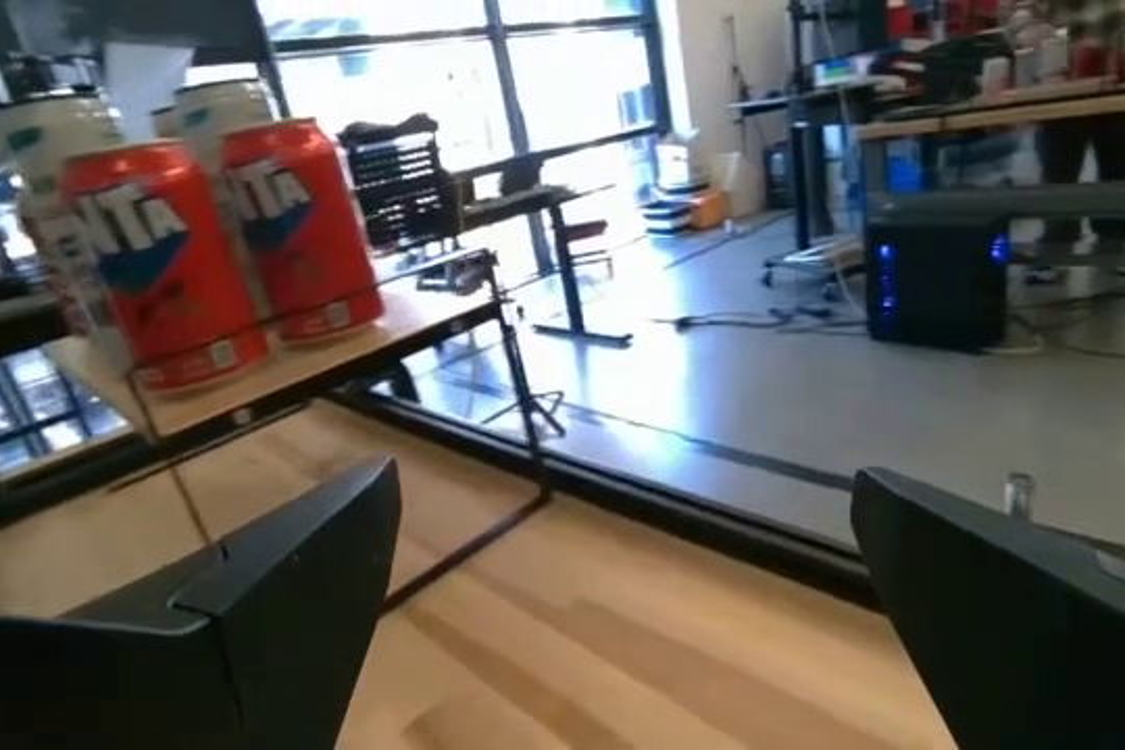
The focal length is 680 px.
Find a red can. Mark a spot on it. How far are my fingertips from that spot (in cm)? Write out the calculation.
Where the fingertips would meet: pixel (641, 491), depth: about 10.9 cm
Red can: pixel (282, 163), depth: about 35.8 cm
Forward = object depth - fingertip depth = 35.8 - 10.9 = 24.9 cm
Right of the fingertips: about -16.8 cm
Down from the fingertips: about -13.2 cm
Total distance = sqrt(forward^2 + right^2 + down^2) = sqrt(24.9^2 + (-16.8)^2 + (-13.2)^2) = 32.8 cm
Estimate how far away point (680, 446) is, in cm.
241.4
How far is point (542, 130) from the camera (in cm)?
464.5
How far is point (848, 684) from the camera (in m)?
0.289
